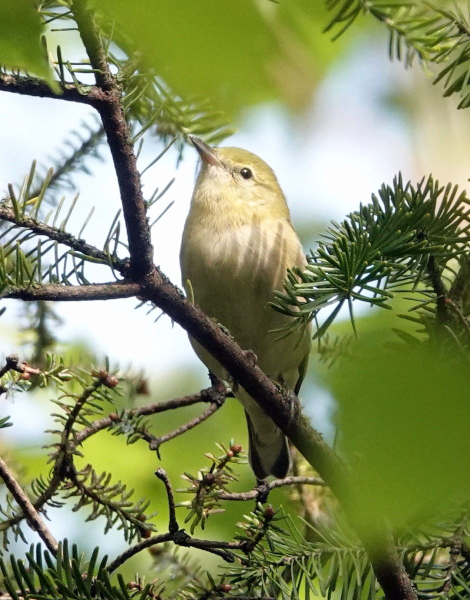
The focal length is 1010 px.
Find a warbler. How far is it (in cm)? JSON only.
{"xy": [245, 279], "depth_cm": 33.0}
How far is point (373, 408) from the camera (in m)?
0.15
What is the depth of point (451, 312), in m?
0.25
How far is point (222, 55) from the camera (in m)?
0.15
